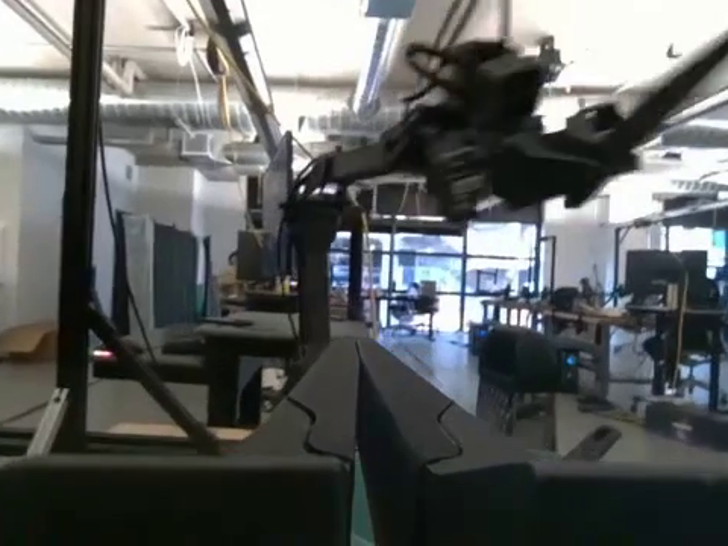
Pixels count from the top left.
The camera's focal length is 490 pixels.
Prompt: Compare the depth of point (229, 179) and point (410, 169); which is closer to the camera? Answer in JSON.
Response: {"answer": "point (410, 169)"}

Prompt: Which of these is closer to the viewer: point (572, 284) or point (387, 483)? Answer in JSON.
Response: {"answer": "point (387, 483)"}

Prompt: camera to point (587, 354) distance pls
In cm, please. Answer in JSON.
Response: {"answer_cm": 469}

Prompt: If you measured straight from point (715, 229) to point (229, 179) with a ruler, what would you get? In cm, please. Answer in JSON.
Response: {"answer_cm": 491}

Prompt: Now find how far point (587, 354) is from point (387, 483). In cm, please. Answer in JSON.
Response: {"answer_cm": 508}

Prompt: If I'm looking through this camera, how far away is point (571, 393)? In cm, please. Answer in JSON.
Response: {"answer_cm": 462}

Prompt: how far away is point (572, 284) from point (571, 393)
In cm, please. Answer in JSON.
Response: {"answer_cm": 110}

